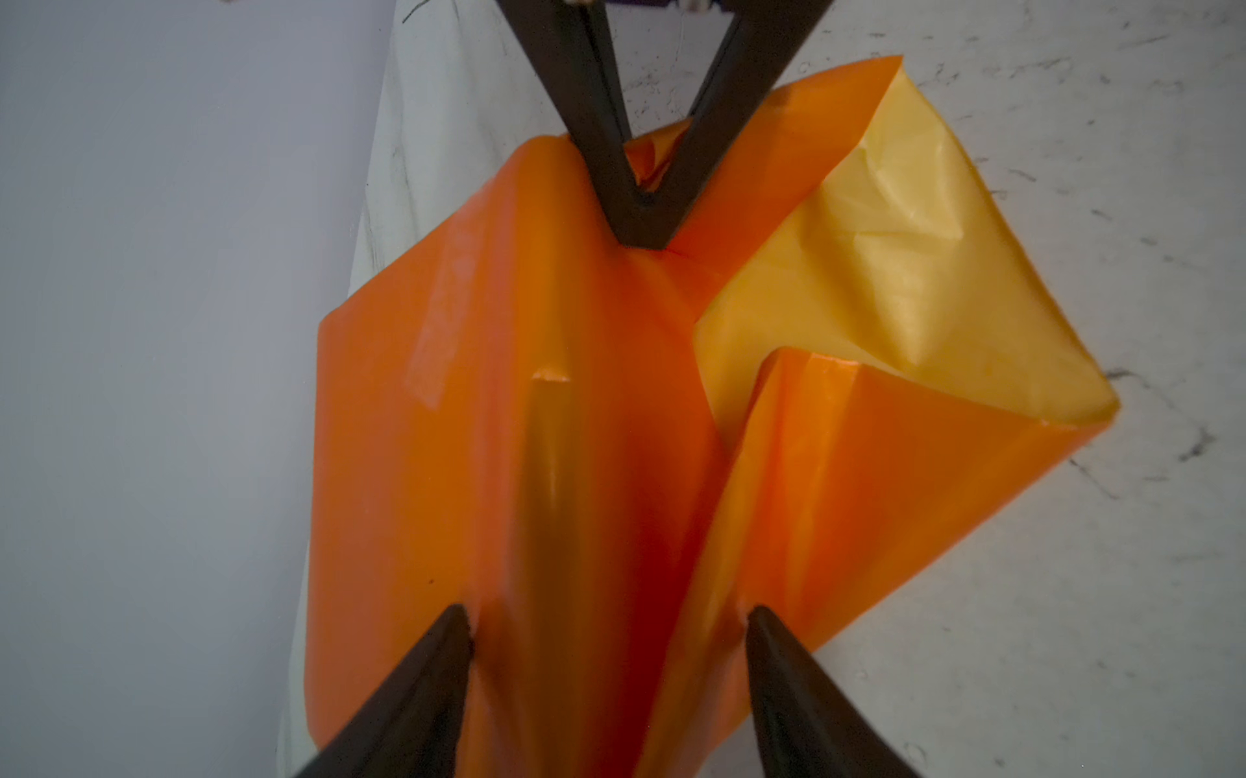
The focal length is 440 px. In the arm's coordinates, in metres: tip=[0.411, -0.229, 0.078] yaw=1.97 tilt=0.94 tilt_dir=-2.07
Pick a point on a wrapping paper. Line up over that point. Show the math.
Wrapping paper: at (439, 417)
Spot straight below the gripper: (613, 633)
Error right in the picture ~ -0.042 m
Error up in the picture ~ 0.047 m
Picture right, in the arm's axes = (cos(yaw), sin(yaw)) = (cos(1.97), sin(1.97)) = (-0.389, 0.921)
Picture up, in the arm's axes = (-sin(yaw), cos(yaw)) = (-0.921, -0.389)
Move = error right * picture right + error up * picture up = -0.042 * (-0.389, 0.921) + 0.047 * (-0.921, -0.389) = (-0.027, -0.057) m
Goal = tip + move = (0.411, -0.229) + (-0.027, -0.057) = (0.384, -0.286) m
Length of the move = sqrt((-0.027)**2 + (-0.057)**2) = 0.063 m
Lined up to begin with (within 0.02 m)? 0.063 >= 0.02, so no
